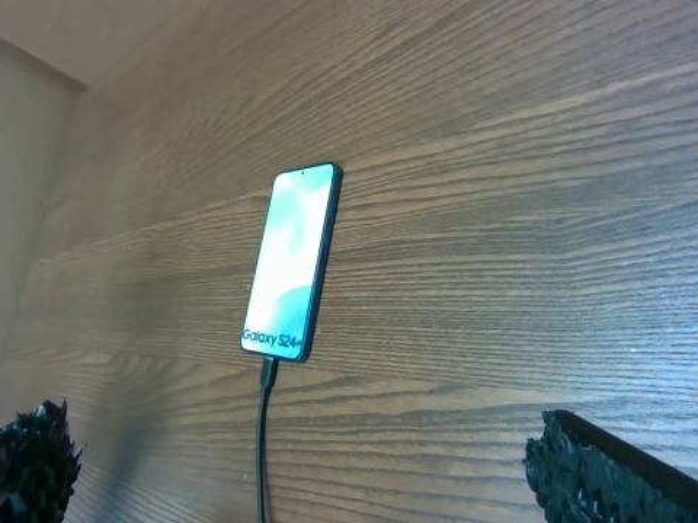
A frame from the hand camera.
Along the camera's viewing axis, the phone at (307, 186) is 38.7 cm out.
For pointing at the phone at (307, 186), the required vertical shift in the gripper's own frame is down.
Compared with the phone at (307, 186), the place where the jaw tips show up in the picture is lower.
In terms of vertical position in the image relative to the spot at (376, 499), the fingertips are further up.
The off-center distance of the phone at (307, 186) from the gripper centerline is 0.8 cm left.
